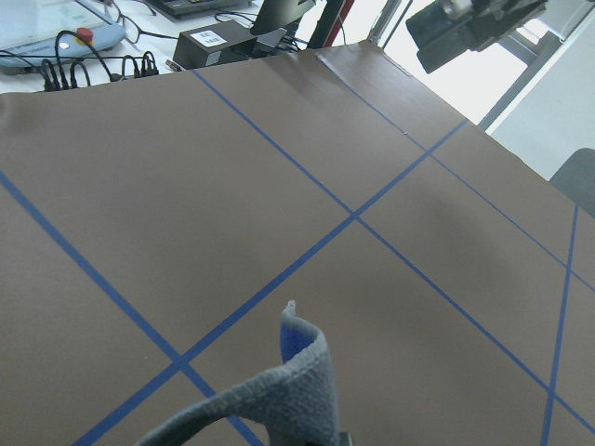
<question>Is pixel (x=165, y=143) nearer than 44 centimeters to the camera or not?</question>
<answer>no</answer>
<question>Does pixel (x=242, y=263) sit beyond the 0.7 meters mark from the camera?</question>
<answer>no</answer>
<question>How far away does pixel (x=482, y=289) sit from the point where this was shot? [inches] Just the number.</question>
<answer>29.4</answer>
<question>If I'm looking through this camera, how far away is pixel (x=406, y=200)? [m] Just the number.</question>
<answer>0.828</answer>
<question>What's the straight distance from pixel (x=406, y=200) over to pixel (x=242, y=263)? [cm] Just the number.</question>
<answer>41.0</answer>
